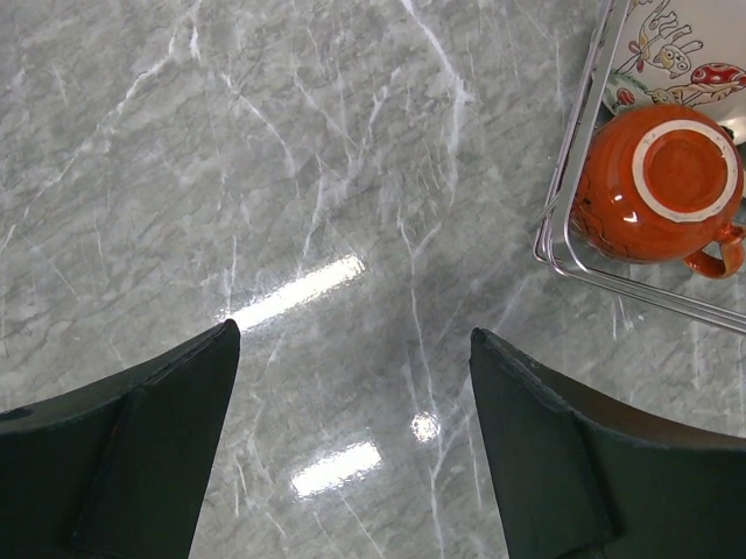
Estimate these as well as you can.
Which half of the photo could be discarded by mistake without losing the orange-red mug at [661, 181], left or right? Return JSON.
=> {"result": "left"}
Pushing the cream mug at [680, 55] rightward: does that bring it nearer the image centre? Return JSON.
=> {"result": "no"}
